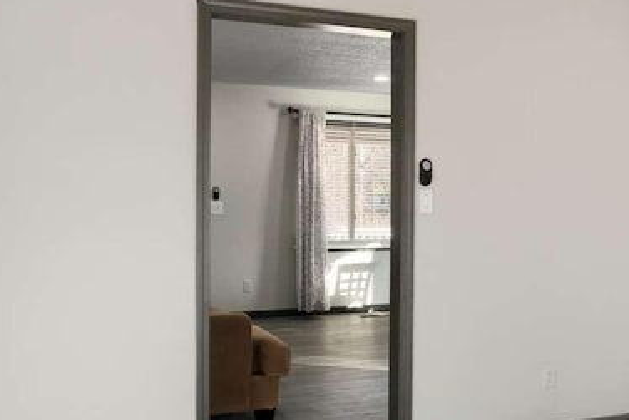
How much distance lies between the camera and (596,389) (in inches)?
153

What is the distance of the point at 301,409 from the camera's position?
436 centimetres

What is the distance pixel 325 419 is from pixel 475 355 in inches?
41.7

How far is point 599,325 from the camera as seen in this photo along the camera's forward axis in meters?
3.89

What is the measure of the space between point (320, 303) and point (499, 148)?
15.3 ft

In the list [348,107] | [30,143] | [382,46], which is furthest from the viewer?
[348,107]

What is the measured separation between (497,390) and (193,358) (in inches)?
63.8

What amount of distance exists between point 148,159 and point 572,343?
8.07ft

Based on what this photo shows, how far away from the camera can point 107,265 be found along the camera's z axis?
9.57 ft

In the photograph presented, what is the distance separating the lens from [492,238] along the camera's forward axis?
11.9ft

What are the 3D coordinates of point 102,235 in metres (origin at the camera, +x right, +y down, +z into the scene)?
(-0.87, 0.10, 2.91)

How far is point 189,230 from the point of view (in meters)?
3.04

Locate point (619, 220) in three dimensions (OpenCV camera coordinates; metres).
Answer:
(1.71, 0.06, 3.94)

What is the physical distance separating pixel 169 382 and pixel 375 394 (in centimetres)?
203

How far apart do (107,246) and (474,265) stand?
1798mm

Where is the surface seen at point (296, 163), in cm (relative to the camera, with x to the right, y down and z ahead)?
(-20, -53, 805)

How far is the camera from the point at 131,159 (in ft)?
9.68

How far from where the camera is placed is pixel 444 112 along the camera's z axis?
3.50 metres

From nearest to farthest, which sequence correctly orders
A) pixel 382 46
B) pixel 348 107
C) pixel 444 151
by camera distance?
1. pixel 444 151
2. pixel 382 46
3. pixel 348 107

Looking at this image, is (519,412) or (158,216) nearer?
(158,216)

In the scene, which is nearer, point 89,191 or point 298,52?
point 89,191

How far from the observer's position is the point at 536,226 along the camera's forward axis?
3.73 m

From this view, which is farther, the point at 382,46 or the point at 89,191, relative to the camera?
the point at 382,46
